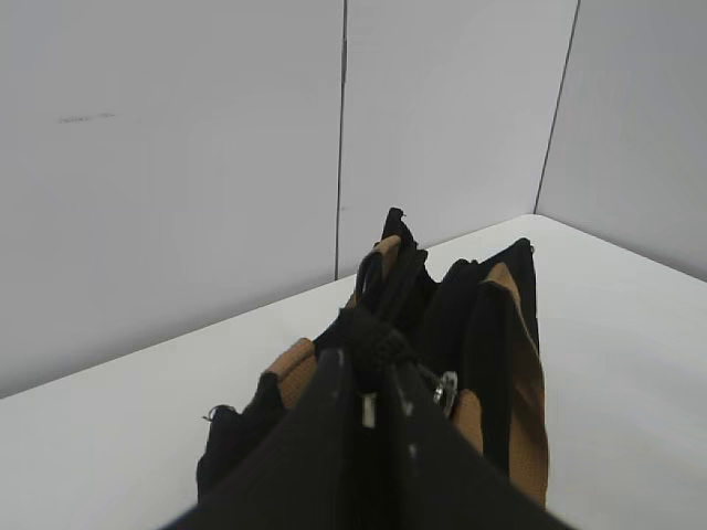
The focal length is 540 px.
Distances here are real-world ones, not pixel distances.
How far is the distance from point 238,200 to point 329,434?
0.497 meters

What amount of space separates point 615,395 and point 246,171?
426 mm

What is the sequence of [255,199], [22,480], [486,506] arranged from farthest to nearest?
1. [255,199]
2. [22,480]
3. [486,506]

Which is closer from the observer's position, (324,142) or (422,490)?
(422,490)

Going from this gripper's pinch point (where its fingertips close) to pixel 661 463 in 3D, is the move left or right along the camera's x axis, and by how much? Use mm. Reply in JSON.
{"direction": "right", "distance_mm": 253}

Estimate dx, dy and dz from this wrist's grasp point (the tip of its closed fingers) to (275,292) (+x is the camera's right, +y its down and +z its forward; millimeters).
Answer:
(-98, 18, 519)

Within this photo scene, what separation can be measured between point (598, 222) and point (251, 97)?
58.7 centimetres

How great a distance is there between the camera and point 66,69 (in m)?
0.419

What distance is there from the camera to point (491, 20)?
684mm

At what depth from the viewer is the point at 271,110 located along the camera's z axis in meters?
0.541

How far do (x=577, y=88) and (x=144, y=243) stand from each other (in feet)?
2.151

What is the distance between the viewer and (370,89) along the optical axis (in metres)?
0.609

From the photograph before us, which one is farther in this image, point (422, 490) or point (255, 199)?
point (255, 199)

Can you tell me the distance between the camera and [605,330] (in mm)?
632

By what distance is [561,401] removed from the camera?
51.7cm

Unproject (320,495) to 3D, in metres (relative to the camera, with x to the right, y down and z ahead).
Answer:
(-0.004, 0.030, 0.067)

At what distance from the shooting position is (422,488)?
2.71 inches

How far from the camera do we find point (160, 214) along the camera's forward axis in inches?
20.15

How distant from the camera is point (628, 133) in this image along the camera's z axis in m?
0.783

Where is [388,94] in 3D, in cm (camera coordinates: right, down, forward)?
(3.6, -18.0, 62.7)

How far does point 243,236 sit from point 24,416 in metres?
0.252

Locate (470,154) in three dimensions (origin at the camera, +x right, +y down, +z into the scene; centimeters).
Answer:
(16.0, -13.6, 77.0)

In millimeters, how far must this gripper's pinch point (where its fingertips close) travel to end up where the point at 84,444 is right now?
391

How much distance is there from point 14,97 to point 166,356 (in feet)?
0.842

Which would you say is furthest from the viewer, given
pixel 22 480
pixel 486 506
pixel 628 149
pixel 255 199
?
pixel 628 149

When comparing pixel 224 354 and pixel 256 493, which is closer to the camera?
pixel 256 493

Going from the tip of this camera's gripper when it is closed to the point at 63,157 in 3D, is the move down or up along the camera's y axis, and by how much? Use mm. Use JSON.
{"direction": "up", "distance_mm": 107}
